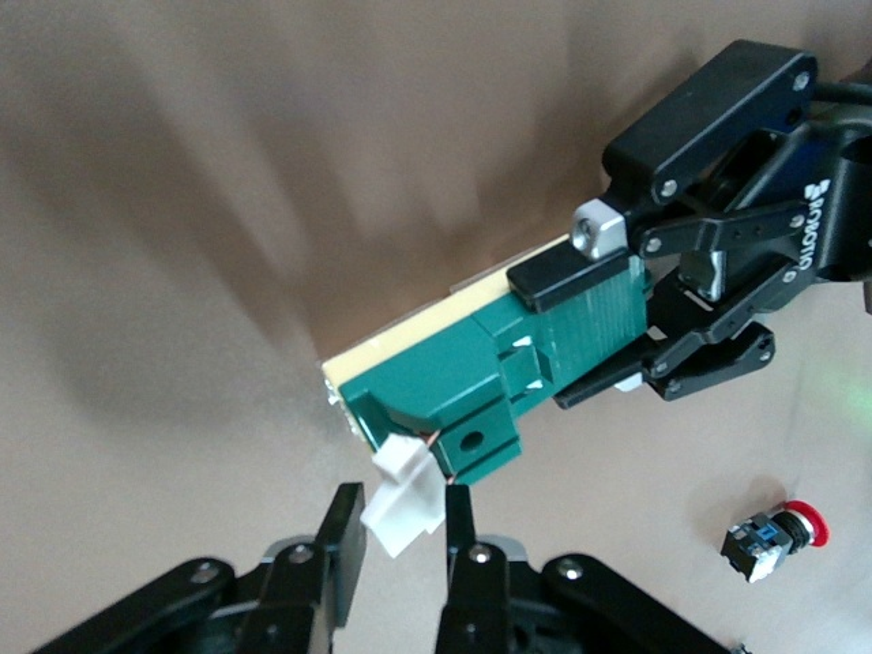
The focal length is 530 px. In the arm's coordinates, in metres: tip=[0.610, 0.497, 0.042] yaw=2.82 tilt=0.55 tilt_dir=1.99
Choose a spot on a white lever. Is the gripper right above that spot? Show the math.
White lever: pixel (406, 503)
Going straight down, the gripper lands at: (404, 521)
Error right in the image ≈ -0.002 m
Error up in the image ≈ 0.017 m
Image right, in the arm's axes = (cos(yaw), sin(yaw)) = (cos(2.82), sin(2.82)) = (-0.949, 0.316)
Image up, in the arm's axes = (-sin(yaw), cos(yaw)) = (-0.316, -0.949)
Move = error right × image right + error up × image up = -0.002 × (-0.949, 0.316) + 0.017 × (-0.316, -0.949) = (-0.003, -0.017) m
Target = tip + move = (0.610, 0.497) + (-0.003, -0.017) = (0.607, 0.480) m
Distance to move = √((-0.003)² + (-0.017)²) = 0.017 m
Lined up (within 0.02 m)? 0.017 < 0.02, so yes
